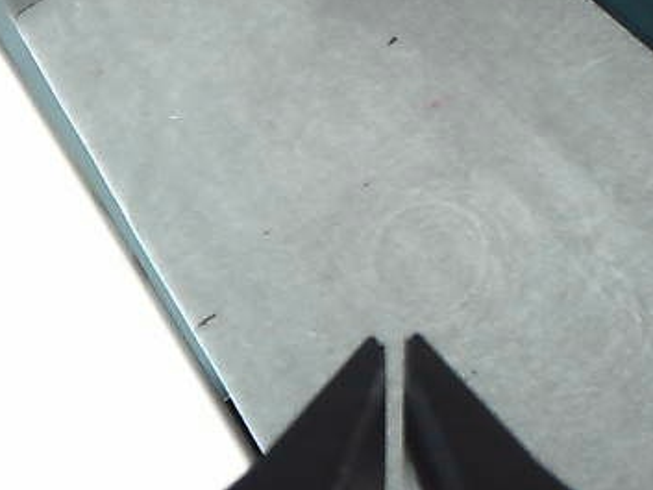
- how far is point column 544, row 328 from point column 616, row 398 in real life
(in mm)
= 37
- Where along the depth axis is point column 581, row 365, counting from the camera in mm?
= 322
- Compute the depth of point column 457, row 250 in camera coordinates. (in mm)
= 352
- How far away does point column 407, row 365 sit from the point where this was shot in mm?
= 113
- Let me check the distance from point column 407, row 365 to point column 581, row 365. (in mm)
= 229
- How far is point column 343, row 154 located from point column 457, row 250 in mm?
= 73
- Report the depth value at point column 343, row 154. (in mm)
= 384
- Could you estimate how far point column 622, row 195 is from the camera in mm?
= 341
